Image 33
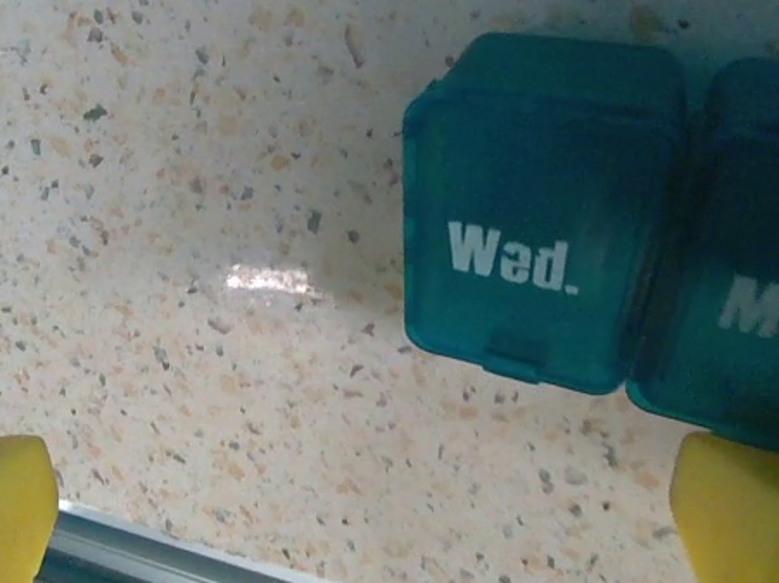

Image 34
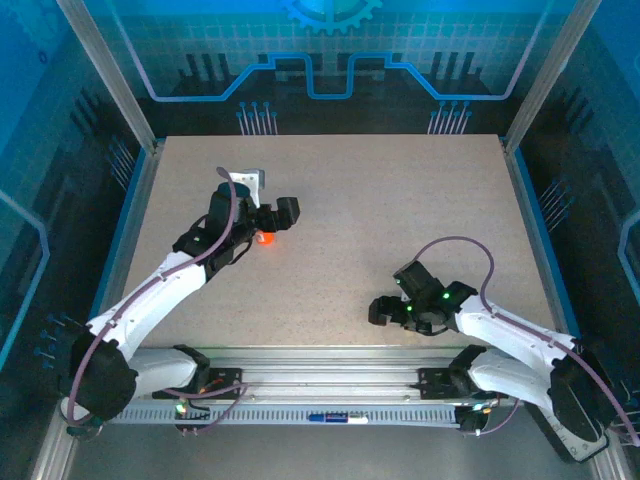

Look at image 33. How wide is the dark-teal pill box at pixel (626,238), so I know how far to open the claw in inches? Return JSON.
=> {"answer_in": 1.1}
